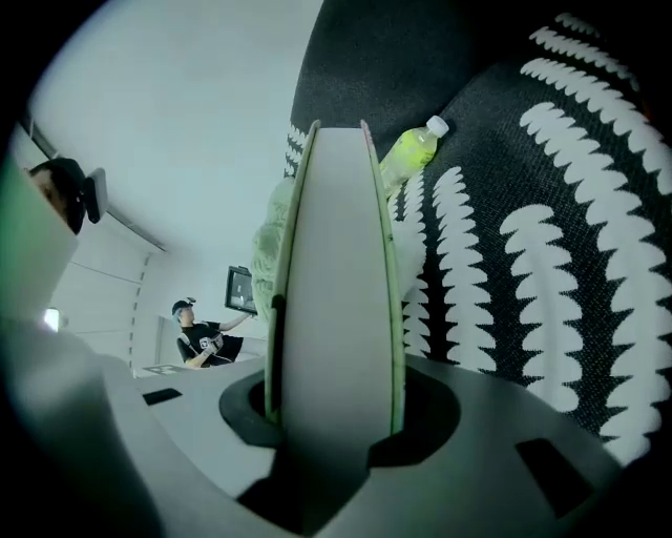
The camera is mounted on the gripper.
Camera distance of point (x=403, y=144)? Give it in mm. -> 211 mm.
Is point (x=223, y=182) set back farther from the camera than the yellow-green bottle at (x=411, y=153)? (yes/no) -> Yes.
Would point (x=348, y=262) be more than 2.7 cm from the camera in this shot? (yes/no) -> Yes.
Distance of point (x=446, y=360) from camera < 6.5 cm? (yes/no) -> No.
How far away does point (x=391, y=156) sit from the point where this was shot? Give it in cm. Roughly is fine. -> 25 cm.
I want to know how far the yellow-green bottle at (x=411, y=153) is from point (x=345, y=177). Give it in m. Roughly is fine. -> 0.22 m.
